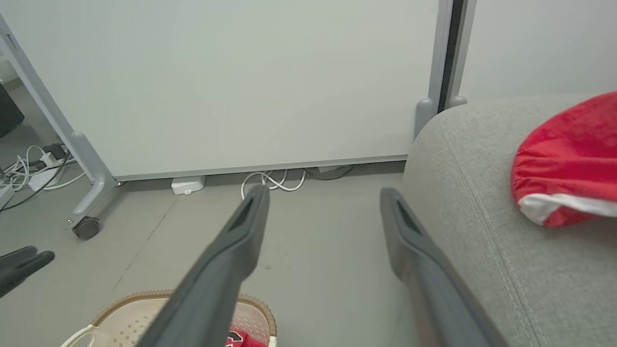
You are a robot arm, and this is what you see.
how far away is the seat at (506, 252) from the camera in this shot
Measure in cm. The depth is 20.7 cm.
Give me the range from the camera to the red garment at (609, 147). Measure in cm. Roughly 18.4 cm from the viewpoint.
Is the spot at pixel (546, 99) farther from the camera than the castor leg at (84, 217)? nope
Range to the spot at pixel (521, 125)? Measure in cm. Approximately 31.3 cm.
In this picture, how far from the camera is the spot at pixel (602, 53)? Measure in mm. That's 550 mm.
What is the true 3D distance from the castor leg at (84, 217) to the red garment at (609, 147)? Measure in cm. Roughly 103.9 cm.
